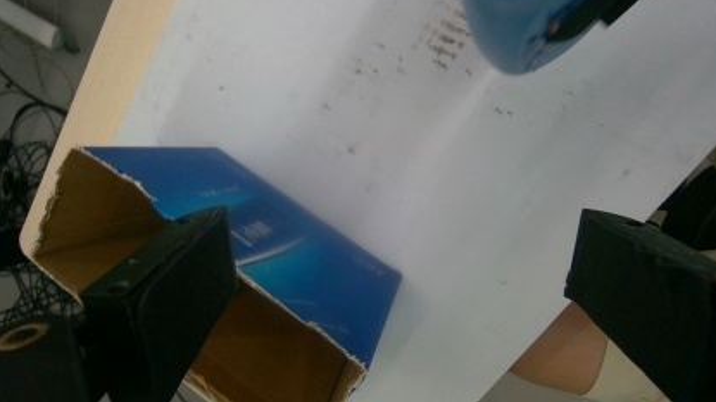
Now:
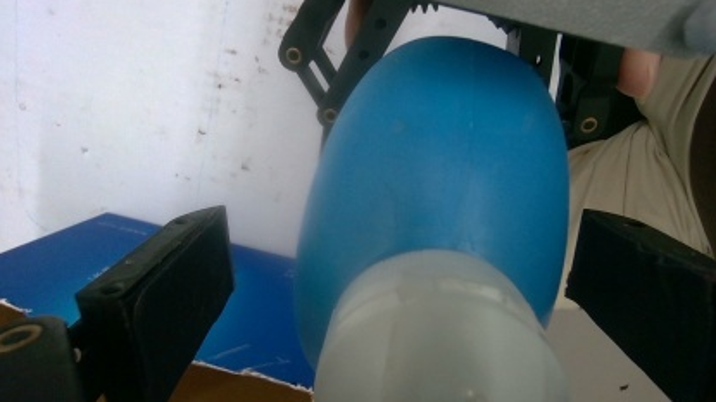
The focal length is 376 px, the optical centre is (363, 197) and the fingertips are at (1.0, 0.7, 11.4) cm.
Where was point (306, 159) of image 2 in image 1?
[410, 161]
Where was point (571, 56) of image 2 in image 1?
out of view
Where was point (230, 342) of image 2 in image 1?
[302, 294]
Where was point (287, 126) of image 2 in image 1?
[404, 126]
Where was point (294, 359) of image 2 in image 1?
[352, 332]
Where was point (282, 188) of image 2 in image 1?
[376, 180]
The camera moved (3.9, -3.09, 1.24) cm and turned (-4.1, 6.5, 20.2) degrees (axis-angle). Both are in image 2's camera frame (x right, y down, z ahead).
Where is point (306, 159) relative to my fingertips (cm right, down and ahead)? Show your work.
Same point in image 1: (410, 161)
Lens distortion: small
With the camera's turn undone = (410, 161) rotated by (4.1, -6.5, -20.2) degrees = (348, 128)
Parallax in x = 348 − 306 = 42 px
Pixels from centre = 348 − 363 = -15 px
Depth = (focal length × move right − pixels from centre × move ahead) / parallax = (376 × 3.9 − (-15) × 1.24) / 42 = (1466.4 − (-18.6)) / 42 = 1485 / 42 = 35.4 cm
Right of the camera = (x − centre x) × depth / focal length = (306 − 363) × 35.4 / 376 = -5.4 cm
Down from the camera = (y − centre y) × depth / focal length = (159 − 197) × 35.4 / 376 = -3.6 cm
Offset = (right, down, depth) − fingertips = (-5.4, -3.6, 35.4) − (1.0, 0.7, 11.4) = (-6.4, -4.3, 24.0) cm
Between the fingers? no
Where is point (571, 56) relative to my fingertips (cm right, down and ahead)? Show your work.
Same point in image 1: out of view, so can't triangulate
Depth ≈ 12.3 cm
Right of the camera = (x − centre x) × depth / focal length = (571 − 363) × 12.3 / 376 = 6.8 cm
Down from the camera = (y − centre y) × depth / focal length = (56 − 197) × 12.3 / 376 = -4.6 cm
Offset = (right, down, depth) − fingertips = (6.8, -4.6, 12.3) − (1.0, 0.7, 11.4) = (5.8, -5.3, 0.9) cm
Between the fingers? no
